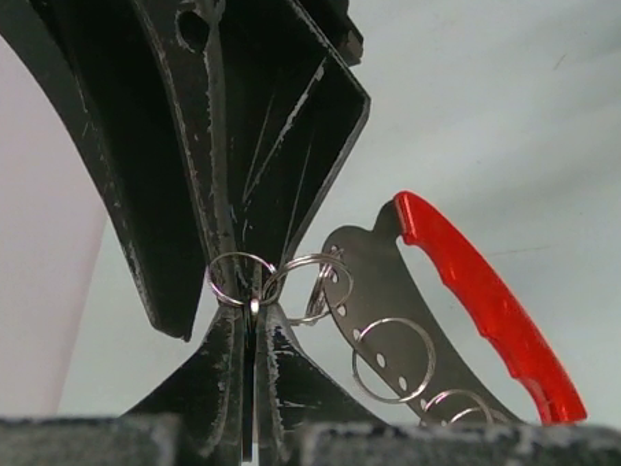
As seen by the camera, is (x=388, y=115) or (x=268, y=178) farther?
(x=388, y=115)

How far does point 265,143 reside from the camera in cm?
16.2

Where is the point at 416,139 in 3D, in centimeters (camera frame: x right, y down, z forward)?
(8.9, -8.1, 51.8)

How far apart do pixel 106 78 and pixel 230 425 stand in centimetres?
11.8

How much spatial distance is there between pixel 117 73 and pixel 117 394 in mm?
558

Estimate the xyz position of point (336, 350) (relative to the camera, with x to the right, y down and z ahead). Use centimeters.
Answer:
(1.9, 9.3, 47.0)

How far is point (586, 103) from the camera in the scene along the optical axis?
428 millimetres

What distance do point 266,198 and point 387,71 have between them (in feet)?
1.465

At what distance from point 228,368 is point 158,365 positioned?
21.78 inches

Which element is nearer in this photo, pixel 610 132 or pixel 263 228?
pixel 263 228

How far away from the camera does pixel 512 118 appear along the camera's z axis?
1.519 feet

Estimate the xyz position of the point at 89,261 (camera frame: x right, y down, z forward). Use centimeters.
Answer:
(-31.0, 3.9, 80.1)

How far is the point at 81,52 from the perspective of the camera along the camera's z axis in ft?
0.510

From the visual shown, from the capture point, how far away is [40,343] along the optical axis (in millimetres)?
721

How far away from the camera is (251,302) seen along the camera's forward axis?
0.141m

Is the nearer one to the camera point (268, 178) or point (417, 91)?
point (268, 178)

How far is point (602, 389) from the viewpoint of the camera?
1.137 feet

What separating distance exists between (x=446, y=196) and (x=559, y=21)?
0.159m

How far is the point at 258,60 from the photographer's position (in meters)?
0.162

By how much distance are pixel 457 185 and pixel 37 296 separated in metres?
0.546

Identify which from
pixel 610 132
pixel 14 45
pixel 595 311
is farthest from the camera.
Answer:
pixel 610 132

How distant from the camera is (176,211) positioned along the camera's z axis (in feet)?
0.574

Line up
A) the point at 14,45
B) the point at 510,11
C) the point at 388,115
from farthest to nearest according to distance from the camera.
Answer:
1. the point at 388,115
2. the point at 510,11
3. the point at 14,45
